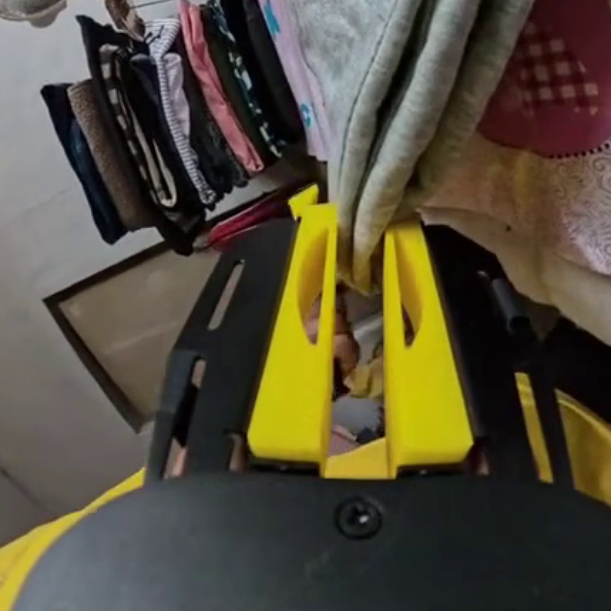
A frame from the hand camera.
Question: Which is farther away in this picture, the surface at (33, 469) or the surface at (607, 328)?
Answer: That's the surface at (33, 469).

Question: Which is farther away in this picture, the surface at (106, 192) or the surface at (79, 385)?
Answer: That's the surface at (79, 385).

Question: Which is farther away in this picture, the surface at (165, 187) or the surface at (185, 288)?
Answer: That's the surface at (185, 288).

Question: How far is the surface at (259, 60) from where the picture was taken?
Answer: About 27.6 inches from the camera.

Question: If you stretched a string from the surface at (607, 328) straight to the surface at (185, 288), how long would it be?
Answer: It comes to 82.7 inches.

Question: dist the surface at (106, 192) to the surface at (33, 469)?
Answer: That's roughly 101.4 inches.

Question: Distance between the surface at (165, 187) and the surface at (79, 385) please
Answer: Looks like 74.3 inches.

